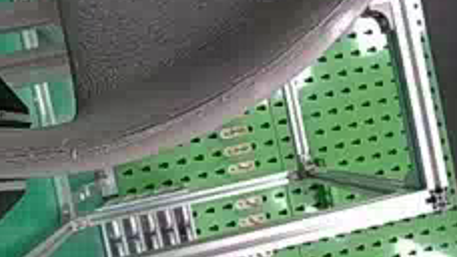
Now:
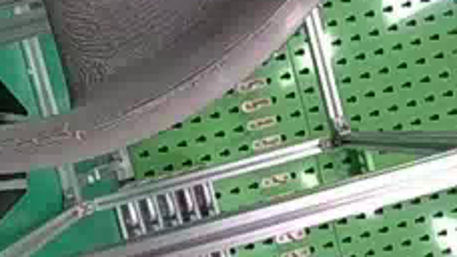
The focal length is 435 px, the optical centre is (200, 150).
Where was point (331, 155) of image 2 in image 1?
[299, 184]
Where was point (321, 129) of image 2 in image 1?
[291, 158]
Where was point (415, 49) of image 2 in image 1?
[378, 90]
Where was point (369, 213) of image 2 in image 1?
[332, 237]
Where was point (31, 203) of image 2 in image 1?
[36, 219]
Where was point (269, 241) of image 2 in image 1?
out of view
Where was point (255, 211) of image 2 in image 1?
[232, 237]
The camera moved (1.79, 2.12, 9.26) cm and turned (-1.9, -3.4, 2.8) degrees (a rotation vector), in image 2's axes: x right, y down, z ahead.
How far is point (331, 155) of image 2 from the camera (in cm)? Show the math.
Same point in image 1: (299, 184)
Lens distortion: small
With the camera's turn undone = (299, 184) rotated by (1.9, 3.4, -2.8) degrees = (328, 164)
Shift in y = 164 - 155 = 9 px, too small to triangulate
Estimated depth ~ 111.4 cm
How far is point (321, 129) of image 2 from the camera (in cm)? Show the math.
Same point in image 1: (291, 158)
Lens distortion: small
With the camera's turn undone = (291, 158) rotated by (1.9, 3.4, -2.8) degrees = (318, 138)
Shift in y = 138 - 129 = 9 px, too small to triangulate
Estimated depth ~ 111.3 cm
